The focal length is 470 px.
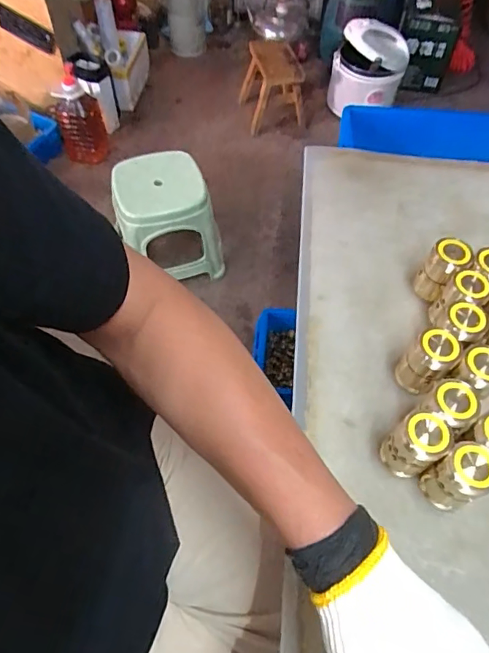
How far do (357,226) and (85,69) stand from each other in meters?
1.507

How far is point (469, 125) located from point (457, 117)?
34 mm

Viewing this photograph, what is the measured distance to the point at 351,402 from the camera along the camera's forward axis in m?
0.440

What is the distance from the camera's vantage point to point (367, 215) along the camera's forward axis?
56.5 centimetres

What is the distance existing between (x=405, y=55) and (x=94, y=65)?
1.126 m

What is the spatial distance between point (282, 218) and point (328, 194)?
1.153 m

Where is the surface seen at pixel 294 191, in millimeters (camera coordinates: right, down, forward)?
(190, -513, 1793)

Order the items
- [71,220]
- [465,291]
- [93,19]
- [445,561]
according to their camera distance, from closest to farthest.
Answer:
[71,220] < [445,561] < [465,291] < [93,19]

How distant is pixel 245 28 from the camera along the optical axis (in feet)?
7.208

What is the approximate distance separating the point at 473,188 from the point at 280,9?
1972 mm

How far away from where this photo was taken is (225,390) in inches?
12.56

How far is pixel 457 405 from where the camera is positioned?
1.240 ft

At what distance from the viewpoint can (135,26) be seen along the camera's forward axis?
1908 millimetres

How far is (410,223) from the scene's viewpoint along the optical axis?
558 mm

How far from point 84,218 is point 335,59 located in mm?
1976

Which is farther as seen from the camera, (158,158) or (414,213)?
(158,158)

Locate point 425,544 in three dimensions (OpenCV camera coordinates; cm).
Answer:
(14.5, 17.5, 37.8)

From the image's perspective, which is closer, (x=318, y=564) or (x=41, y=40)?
(x=318, y=564)

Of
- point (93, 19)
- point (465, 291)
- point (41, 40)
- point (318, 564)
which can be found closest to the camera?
point (318, 564)

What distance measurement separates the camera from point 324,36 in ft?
6.624

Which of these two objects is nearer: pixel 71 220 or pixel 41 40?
pixel 71 220

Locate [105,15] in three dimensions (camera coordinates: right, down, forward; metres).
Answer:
(-0.527, -1.177, 1.784)

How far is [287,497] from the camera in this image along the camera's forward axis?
0.937ft
